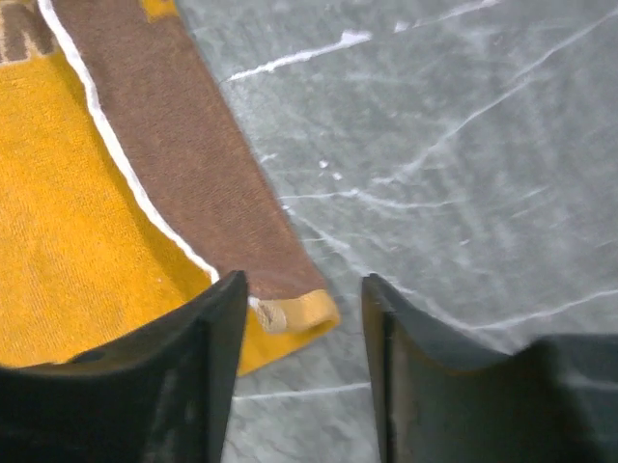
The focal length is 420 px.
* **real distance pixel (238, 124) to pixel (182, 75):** 4.2 centimeters
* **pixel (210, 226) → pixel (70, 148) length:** 8.4 centimeters
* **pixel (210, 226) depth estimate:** 21.6 centimeters
